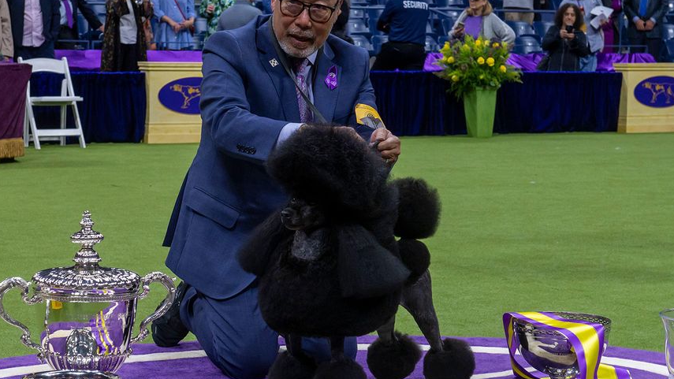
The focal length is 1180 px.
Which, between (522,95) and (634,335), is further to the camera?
(522,95)

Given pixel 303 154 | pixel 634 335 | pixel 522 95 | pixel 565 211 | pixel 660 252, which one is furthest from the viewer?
pixel 522 95

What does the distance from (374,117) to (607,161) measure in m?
7.48

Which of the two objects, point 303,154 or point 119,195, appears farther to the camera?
point 119,195

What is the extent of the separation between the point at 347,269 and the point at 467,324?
1.52 meters

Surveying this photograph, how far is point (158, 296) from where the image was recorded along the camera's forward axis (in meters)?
4.48

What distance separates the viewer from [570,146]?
11.7 metres

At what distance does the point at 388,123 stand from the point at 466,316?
8.71 meters

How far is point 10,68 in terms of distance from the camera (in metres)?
9.40

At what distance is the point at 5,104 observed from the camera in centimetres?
931

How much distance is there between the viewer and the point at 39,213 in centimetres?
668

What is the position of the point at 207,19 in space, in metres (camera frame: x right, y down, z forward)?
(-1.33, -1.75, 12.07)

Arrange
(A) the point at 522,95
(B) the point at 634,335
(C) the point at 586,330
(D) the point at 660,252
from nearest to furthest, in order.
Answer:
(C) the point at 586,330
(B) the point at 634,335
(D) the point at 660,252
(A) the point at 522,95

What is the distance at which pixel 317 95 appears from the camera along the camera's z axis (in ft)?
10.9

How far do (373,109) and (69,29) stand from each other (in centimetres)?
990

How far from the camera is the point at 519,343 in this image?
3.20 m

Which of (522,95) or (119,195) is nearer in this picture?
(119,195)

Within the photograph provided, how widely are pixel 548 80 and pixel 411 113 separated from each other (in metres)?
1.79

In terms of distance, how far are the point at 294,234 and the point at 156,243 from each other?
120 inches

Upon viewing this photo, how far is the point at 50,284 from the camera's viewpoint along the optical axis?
2838 millimetres

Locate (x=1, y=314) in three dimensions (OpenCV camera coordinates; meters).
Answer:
(-0.82, 0.31, 2.85)

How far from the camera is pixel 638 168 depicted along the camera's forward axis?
31.6ft

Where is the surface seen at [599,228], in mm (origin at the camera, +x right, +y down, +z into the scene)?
(1405, 211, 6360)
